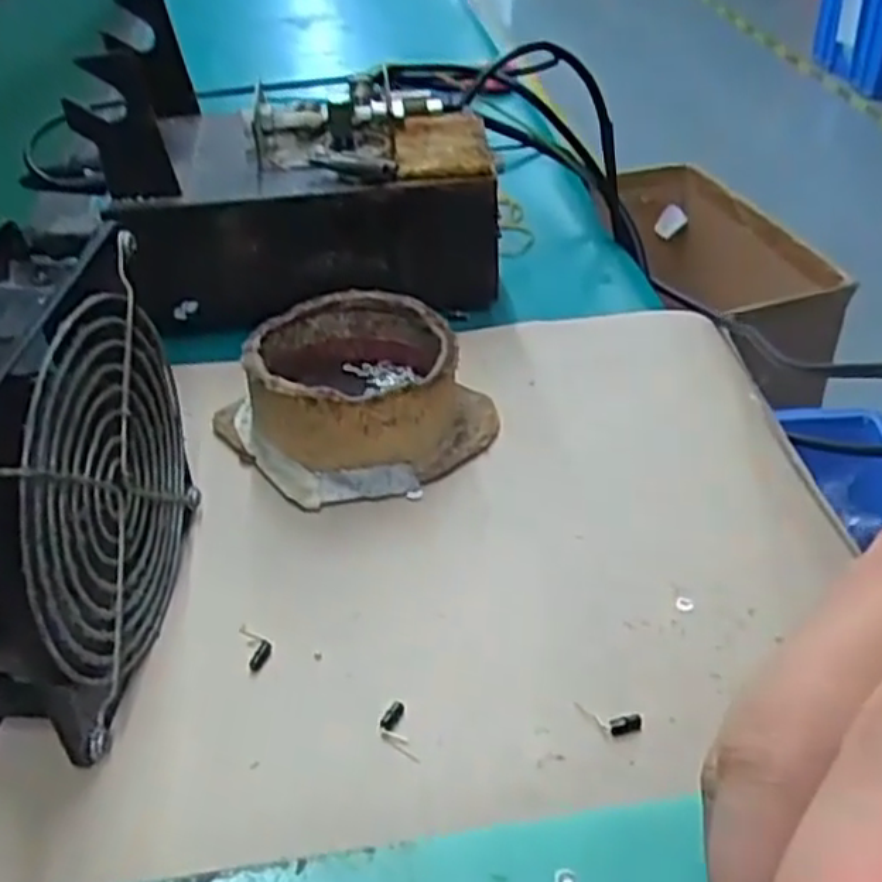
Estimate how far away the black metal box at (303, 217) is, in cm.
47.3
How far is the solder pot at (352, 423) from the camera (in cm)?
38.0
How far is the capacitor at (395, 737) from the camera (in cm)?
27.7
